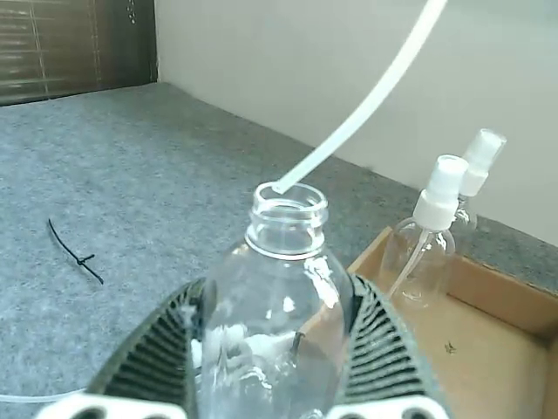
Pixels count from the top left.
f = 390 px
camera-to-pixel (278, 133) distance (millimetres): 590
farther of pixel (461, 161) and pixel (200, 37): pixel (200, 37)
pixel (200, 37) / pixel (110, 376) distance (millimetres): 625
